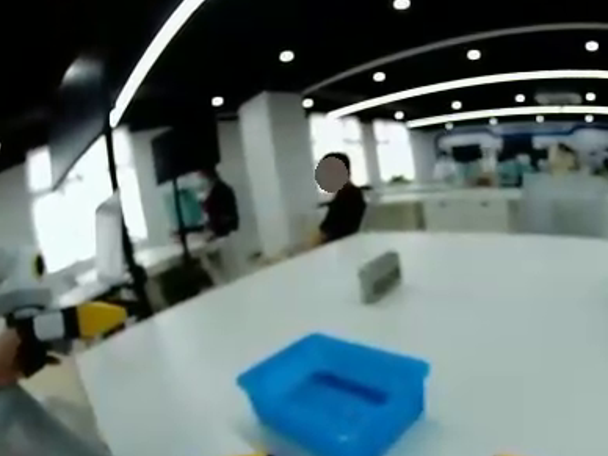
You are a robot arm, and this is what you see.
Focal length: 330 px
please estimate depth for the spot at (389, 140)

About 5.93 metres

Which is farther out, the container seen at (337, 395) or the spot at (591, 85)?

The spot at (591, 85)

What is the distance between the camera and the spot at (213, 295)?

About 0.88 metres

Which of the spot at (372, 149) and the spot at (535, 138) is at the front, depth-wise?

The spot at (535, 138)

